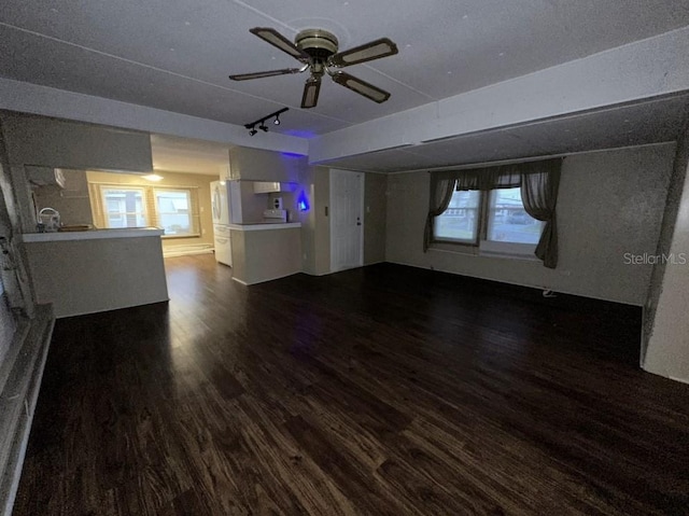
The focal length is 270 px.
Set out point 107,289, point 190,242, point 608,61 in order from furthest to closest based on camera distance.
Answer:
point 190,242
point 107,289
point 608,61

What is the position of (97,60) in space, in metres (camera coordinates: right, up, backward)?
(-2.11, 1.68, -2.34)

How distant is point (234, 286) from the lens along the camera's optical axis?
4.87 metres

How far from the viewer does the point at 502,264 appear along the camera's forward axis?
5.02 metres

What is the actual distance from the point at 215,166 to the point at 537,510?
745cm

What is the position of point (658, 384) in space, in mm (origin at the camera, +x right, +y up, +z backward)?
(2502, -1004, -2186)

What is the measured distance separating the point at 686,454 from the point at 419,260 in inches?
190

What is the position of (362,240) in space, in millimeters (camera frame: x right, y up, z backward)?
(409, 397, -6316)

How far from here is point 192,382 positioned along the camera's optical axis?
2193mm

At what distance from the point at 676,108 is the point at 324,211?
4422 millimetres

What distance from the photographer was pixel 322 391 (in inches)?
82.9

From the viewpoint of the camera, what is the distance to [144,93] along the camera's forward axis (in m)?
2.98

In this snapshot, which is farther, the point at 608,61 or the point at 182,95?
the point at 182,95

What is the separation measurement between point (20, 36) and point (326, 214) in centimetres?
402

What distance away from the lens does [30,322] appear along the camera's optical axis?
2.78m

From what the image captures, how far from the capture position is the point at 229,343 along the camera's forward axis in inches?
112

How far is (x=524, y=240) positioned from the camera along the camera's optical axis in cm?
473

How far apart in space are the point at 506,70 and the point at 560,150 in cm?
216

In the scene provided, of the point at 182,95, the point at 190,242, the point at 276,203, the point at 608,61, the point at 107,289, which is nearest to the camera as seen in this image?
the point at 608,61

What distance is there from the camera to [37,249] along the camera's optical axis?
10.6 ft

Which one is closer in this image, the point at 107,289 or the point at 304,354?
the point at 304,354

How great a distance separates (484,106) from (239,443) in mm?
3576
